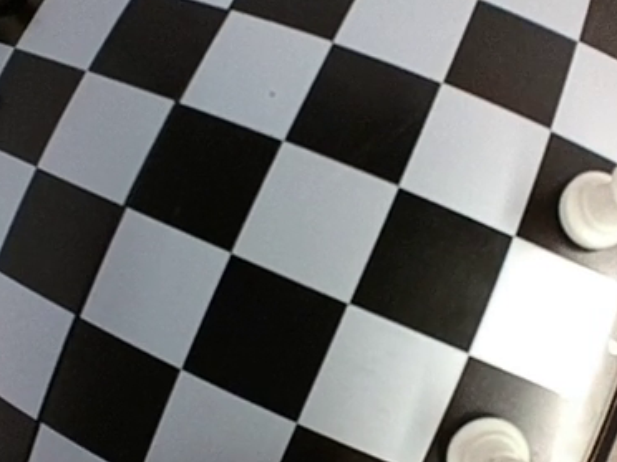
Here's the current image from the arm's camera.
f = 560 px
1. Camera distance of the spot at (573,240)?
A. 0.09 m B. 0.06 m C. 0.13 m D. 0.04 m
C.
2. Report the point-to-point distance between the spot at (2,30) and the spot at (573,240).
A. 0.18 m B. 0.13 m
A.
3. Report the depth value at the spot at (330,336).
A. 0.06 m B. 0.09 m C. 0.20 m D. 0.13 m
D.
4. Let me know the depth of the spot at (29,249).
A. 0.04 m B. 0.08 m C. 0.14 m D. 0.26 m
C.
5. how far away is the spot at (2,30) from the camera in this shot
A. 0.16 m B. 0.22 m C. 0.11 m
A.
